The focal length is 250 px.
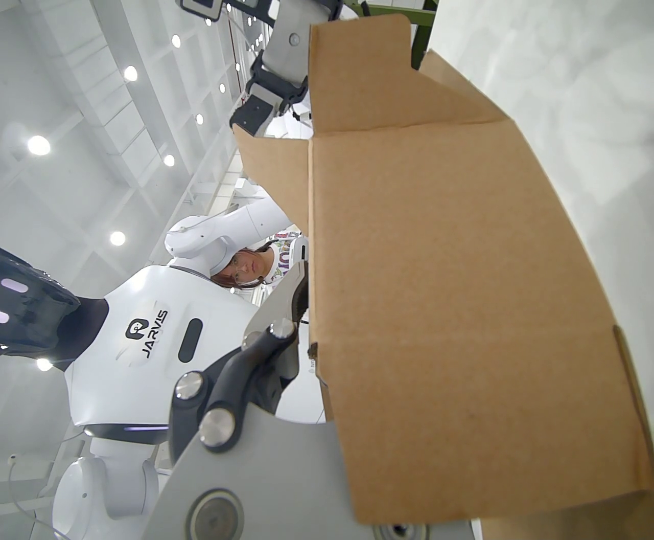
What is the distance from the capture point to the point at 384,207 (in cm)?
8.1

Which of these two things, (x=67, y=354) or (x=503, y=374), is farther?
(x=67, y=354)

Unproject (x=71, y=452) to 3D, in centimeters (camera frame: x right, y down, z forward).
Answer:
(-342.8, 266.5, 299.5)

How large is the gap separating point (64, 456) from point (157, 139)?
5481 mm

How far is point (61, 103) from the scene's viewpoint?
10.490 ft

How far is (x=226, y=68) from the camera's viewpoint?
5615 millimetres

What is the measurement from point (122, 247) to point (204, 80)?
4076 millimetres

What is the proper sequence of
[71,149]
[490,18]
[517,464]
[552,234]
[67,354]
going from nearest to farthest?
[517,464] → [552,234] → [490,18] → [67,354] → [71,149]

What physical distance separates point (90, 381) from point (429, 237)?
0.48m

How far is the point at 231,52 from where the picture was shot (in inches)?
223.45

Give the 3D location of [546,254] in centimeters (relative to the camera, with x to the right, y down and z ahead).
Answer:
(7.1, -0.2, 7.0)

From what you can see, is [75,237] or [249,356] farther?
[75,237]

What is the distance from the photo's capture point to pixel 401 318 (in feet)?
0.21

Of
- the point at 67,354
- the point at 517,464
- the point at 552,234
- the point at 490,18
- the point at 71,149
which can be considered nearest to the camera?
the point at 517,464

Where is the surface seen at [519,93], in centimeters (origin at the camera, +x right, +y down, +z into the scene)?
(20.4, -17.0, 22.1)

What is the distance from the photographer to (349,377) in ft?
0.20

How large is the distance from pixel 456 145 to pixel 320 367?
0.311ft

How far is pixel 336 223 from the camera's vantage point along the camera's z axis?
3.13 inches

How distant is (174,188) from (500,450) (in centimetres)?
625.2

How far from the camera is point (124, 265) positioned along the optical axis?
424.3cm

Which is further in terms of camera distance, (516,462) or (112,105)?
(112,105)

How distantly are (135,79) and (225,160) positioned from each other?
2485 mm

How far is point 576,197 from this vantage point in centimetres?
16.8
